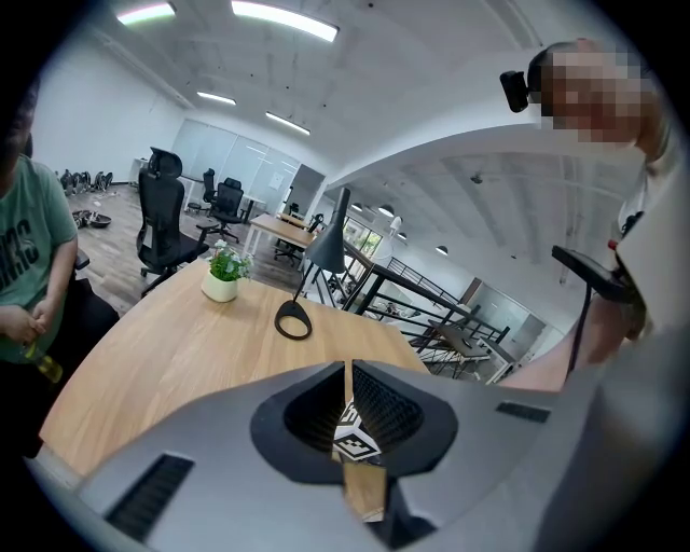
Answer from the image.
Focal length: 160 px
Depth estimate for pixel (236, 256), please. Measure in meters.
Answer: Pixel (236, 256) sits about 0.48 m away.
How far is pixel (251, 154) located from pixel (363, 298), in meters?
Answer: My estimate is 5.17 m.
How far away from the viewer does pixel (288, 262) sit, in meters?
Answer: It's 3.14 m away.
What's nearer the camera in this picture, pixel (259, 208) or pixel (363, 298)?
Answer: Pixel (363, 298).
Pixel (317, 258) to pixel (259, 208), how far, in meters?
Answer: Roughly 5.08 m.
